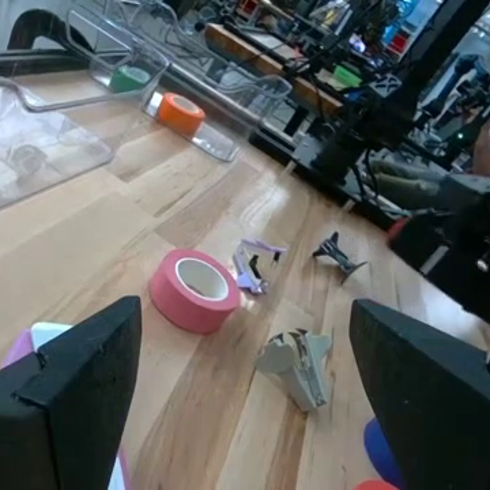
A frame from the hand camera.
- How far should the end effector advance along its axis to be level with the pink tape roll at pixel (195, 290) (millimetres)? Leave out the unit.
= 197
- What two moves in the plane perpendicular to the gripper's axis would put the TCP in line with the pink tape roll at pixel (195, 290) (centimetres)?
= 2.1 left / 8.3 down
